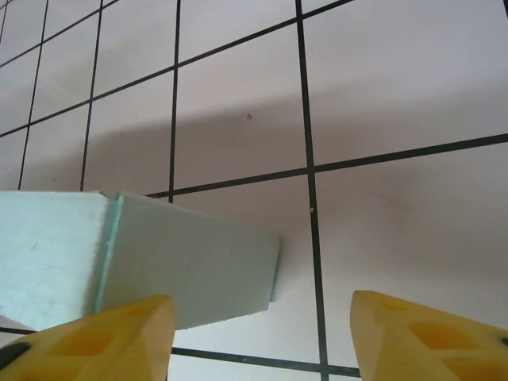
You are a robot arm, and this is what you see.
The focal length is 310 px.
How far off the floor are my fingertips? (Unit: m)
approx. 0.074 metres
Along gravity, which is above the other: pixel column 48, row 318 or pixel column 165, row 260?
pixel column 48, row 318
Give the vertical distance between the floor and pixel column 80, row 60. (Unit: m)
approx. 0.000 metres
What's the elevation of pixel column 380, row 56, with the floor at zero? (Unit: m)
approx. 0.000 metres
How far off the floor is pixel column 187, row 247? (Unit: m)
approx. 0.081 metres
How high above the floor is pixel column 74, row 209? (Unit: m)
approx. 0.108 metres
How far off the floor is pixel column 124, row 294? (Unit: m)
approx. 0.101 metres
